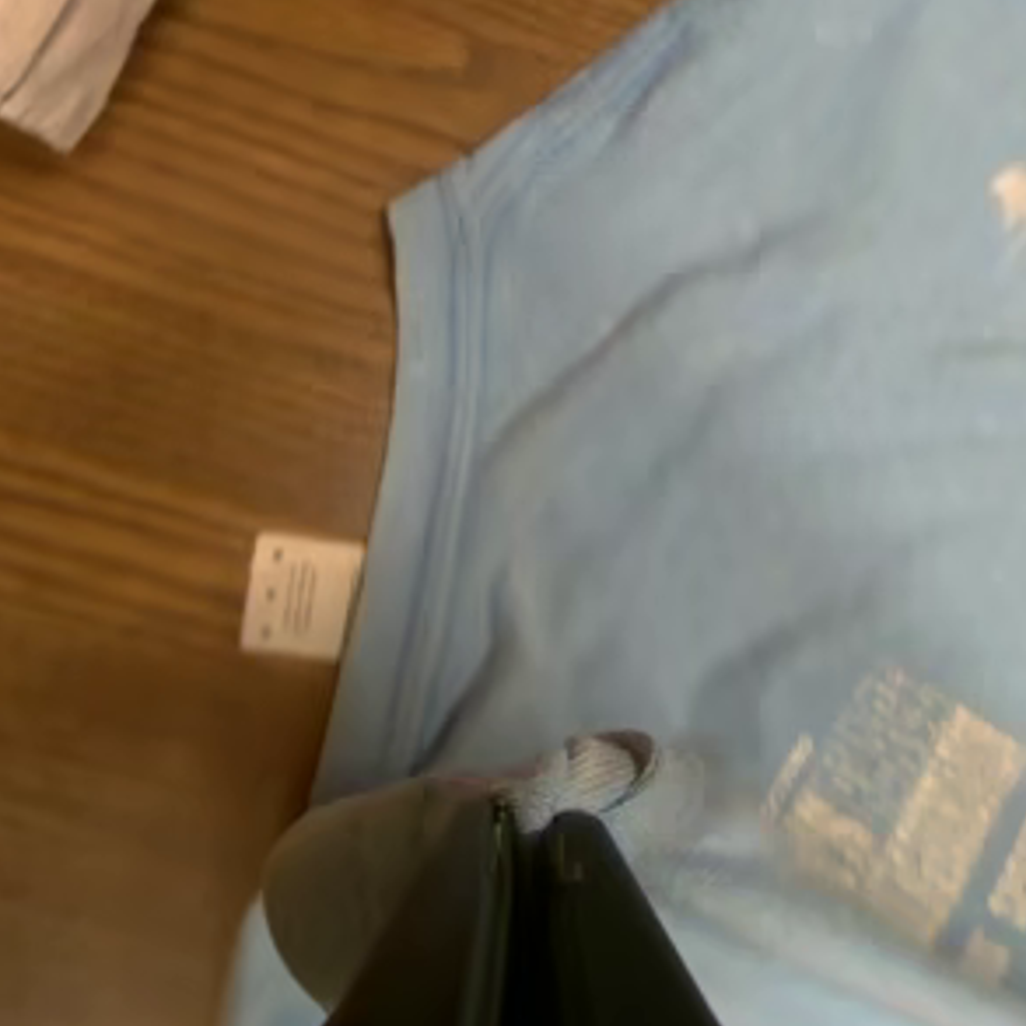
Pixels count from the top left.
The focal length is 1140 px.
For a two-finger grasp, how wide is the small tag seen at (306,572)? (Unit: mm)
23
